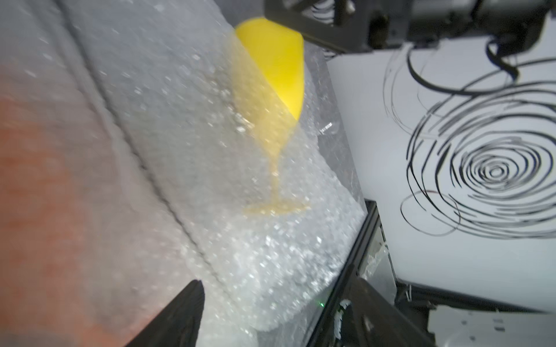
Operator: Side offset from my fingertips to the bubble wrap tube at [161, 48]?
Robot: 10.0 centimeters to the left
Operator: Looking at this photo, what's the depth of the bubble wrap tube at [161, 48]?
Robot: 16.8 centimeters
